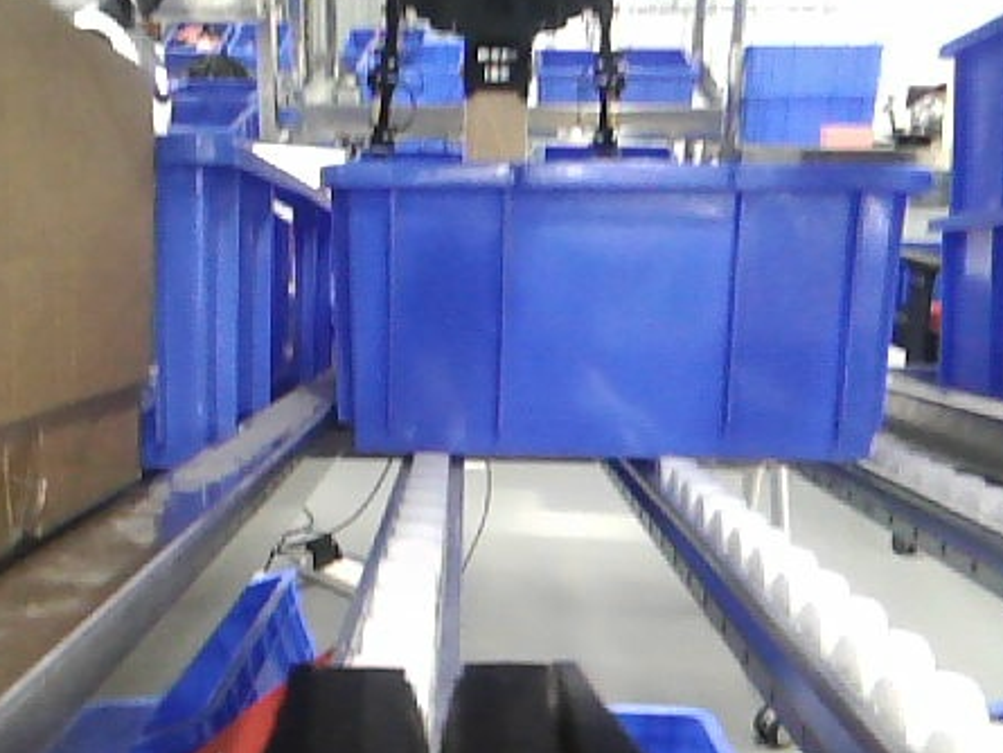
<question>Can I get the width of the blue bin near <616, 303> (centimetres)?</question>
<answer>About 17.6 centimetres.</answer>
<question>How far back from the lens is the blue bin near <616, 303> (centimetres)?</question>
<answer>About 66.1 centimetres.</answer>
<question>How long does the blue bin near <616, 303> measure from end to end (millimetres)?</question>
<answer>About 335 millimetres.</answer>
